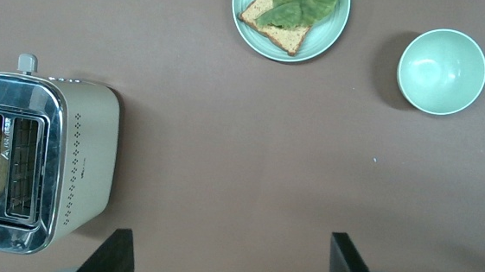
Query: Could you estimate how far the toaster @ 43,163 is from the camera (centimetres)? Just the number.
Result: 45.7
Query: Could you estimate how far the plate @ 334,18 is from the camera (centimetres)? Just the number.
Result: 57.4
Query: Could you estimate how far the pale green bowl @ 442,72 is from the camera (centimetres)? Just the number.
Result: 56.2
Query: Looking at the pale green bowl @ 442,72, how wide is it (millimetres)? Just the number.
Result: 135
